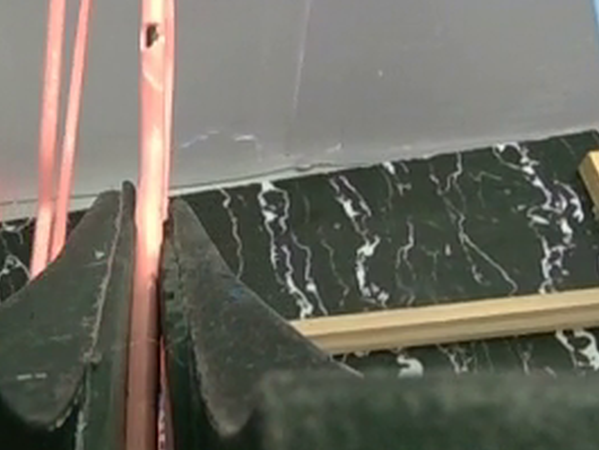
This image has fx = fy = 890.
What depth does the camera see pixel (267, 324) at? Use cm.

The camera is 9.4 cm from pixel (267, 324).

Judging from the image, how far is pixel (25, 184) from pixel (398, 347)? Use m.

Approximately 0.315 m.

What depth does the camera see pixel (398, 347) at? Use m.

I'd estimate 0.669 m.

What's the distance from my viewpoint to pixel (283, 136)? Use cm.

Roughly 73.3 cm from the viewpoint.

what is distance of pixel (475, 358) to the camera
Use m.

Estimated at 0.678 m.

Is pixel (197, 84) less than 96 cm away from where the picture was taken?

yes

